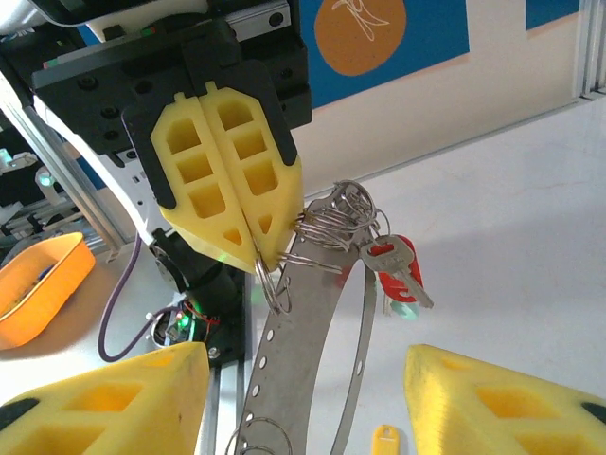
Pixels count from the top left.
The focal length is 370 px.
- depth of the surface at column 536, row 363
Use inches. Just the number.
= 12.9
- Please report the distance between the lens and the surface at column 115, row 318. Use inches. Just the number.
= 23.0
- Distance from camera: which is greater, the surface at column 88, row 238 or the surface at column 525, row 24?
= surface at column 88, row 238
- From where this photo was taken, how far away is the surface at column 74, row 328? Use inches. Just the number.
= 23.5
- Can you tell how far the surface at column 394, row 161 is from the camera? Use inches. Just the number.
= 31.3
